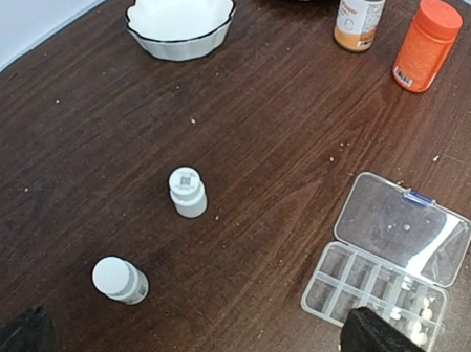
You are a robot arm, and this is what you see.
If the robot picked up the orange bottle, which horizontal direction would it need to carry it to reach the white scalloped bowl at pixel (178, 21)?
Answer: Left.
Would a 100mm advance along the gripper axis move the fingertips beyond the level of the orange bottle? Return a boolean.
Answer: False
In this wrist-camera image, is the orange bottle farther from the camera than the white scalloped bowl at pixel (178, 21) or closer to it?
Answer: Closer.
